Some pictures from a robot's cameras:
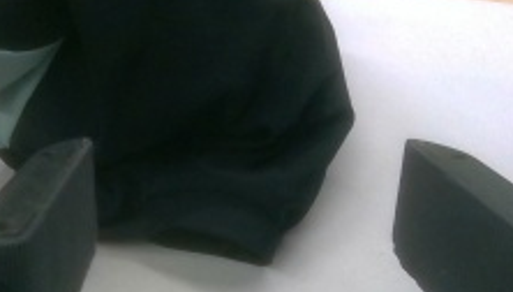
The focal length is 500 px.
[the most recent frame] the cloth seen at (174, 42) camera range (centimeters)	22.8
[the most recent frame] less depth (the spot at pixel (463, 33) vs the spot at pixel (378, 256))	spot at pixel (378, 256)
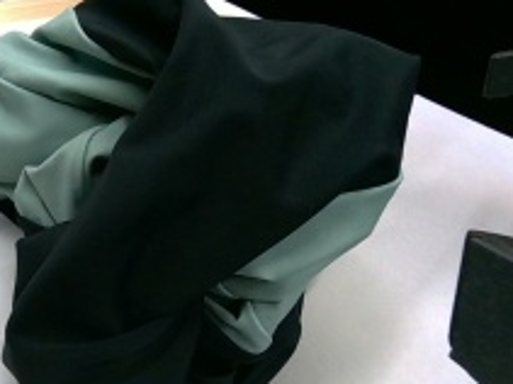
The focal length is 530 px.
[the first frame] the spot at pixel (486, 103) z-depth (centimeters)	34.1
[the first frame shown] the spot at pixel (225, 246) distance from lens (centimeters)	25.8
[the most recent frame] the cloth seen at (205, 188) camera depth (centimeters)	16.3
